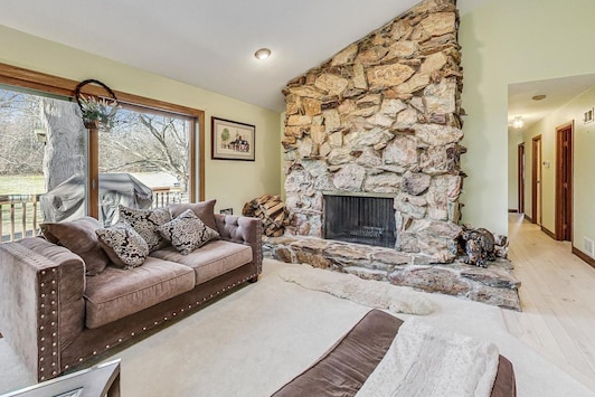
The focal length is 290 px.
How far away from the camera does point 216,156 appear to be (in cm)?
405

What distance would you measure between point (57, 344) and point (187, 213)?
1460 mm

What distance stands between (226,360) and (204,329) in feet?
1.51

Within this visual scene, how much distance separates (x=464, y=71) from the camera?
3.55m

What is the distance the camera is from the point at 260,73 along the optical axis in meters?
3.83

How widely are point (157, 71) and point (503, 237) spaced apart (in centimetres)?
440

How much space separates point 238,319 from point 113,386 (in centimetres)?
127

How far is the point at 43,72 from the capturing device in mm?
2516

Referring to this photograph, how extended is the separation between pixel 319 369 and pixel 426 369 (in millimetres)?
446

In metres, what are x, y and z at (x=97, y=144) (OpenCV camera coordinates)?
(-1.93, -0.52, 2.95)

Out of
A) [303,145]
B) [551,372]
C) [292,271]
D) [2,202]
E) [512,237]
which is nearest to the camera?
[551,372]

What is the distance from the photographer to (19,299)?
1.80m

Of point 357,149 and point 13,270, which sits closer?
point 13,270

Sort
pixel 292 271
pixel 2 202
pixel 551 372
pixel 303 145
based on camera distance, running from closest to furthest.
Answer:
pixel 551 372 → pixel 2 202 → pixel 292 271 → pixel 303 145

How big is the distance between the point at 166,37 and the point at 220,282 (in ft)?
7.80

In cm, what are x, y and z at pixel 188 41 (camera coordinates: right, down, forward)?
(-109, -158, 302)

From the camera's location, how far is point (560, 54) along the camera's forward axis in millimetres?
3141

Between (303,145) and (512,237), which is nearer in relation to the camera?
(303,145)

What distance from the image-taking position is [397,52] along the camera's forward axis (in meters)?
3.47

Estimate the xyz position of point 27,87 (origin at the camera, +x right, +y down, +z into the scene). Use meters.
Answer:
(-2.17, -0.89, 2.48)

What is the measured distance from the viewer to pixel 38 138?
2.68 meters

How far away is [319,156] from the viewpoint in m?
4.02

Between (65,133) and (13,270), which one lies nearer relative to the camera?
(13,270)
